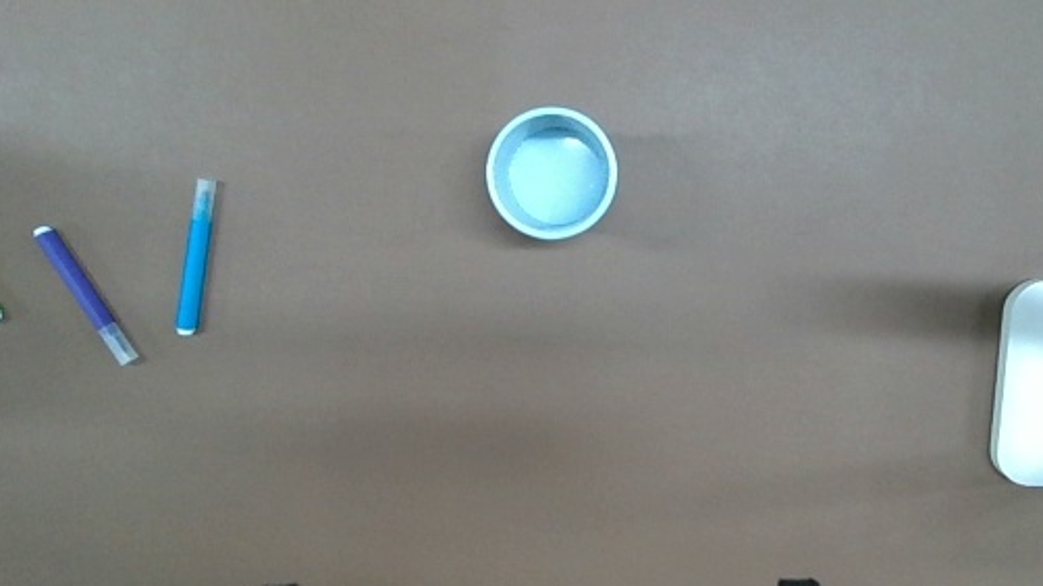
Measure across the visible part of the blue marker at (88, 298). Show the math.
Real span ≈ 13.2 cm
Endpoints: (41, 227), (131, 362)
Span in the image = √((131 − 41)² + (362 − 227)²) = 162 px
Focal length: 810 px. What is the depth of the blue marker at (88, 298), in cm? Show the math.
Distance = focal length × real span ÷ span in the image = 810 × 13.2 ÷ 162 = 66.0 cm
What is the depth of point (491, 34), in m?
0.64
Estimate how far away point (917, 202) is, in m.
0.64
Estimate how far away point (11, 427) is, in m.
0.70
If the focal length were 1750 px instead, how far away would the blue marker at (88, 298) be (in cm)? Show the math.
Distance = focal length × real span ÷ span in the image = 1750 × 13.2 ÷ 162 = 142.6 cm
